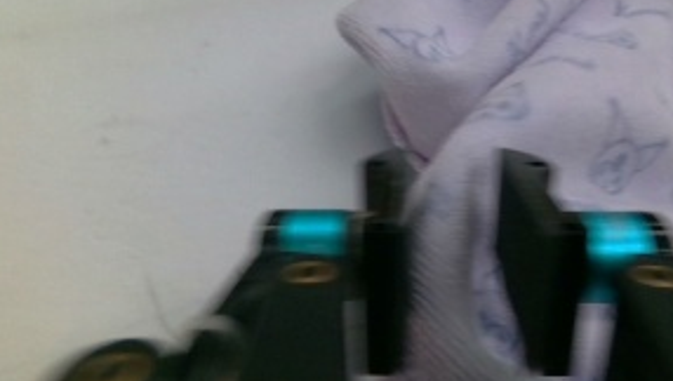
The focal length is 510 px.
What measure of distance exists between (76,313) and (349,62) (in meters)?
0.136

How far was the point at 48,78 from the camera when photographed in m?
0.205

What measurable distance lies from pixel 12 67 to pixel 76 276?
4.01 inches

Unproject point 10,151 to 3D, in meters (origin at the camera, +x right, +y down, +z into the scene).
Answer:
(-0.105, -0.013, 0.181)

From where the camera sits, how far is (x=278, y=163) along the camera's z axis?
0.182 metres

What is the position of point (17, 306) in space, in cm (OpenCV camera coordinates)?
(-8.3, 3.0, 14.7)

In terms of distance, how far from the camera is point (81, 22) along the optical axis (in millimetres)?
227

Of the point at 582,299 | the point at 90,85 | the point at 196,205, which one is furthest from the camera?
the point at 90,85

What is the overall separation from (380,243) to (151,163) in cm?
12.4

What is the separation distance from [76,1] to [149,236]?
13.6 cm

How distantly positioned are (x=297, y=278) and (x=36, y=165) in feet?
0.460

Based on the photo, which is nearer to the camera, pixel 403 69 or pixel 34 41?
pixel 403 69

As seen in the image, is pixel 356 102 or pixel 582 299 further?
pixel 356 102

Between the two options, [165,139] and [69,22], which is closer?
[165,139]

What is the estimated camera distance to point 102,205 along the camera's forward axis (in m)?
0.169

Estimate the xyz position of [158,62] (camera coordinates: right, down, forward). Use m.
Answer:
(-0.070, -0.052, 0.214)

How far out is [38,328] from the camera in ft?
0.472

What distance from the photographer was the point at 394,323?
0.259 feet

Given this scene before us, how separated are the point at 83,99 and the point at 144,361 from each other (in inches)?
6.36

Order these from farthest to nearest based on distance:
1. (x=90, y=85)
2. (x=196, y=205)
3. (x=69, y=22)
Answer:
(x=69, y=22)
(x=90, y=85)
(x=196, y=205)

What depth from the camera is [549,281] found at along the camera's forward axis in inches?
2.84

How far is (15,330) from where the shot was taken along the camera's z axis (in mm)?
144

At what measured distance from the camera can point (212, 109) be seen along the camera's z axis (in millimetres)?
198
